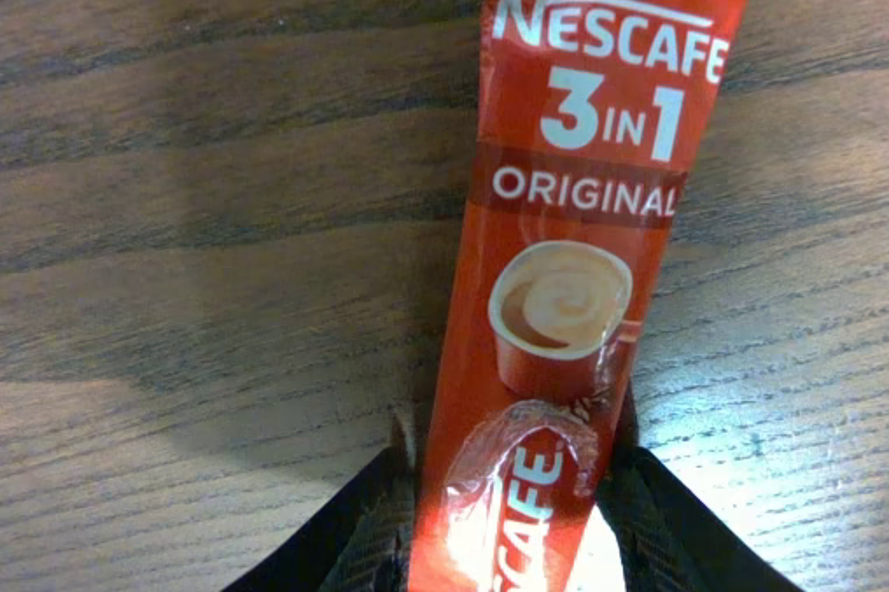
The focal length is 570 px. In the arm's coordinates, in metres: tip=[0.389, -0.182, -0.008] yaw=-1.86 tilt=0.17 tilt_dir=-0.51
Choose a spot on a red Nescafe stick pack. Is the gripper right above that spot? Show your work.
Red Nescafe stick pack: at (606, 32)
Spot straight below the gripper: (503, 478)
Offset right in the image ≈ 0.011 m
Offset up in the image ≈ 0.068 m
Image right, in the arm's axes = (cos(yaw), sin(yaw)) = (cos(-1.86), sin(-1.86)) = (-0.285, -0.958)
Image up, in the arm's axes = (-sin(yaw), cos(yaw)) = (0.958, -0.285)
Move = offset right * image right + offset up * image up = 0.011 * (-0.285, -0.958) + 0.068 * (0.958, -0.285) = (0.062, -0.030) m
New position = tip + move = (0.389, -0.182) + (0.062, -0.030) = (0.451, -0.212) m
Length of the move = sqrt(0.062^2 + (-0.030)^2) = 0.069 m
Lined up (within 0.02 m)? 0.069 >= 0.02, so no
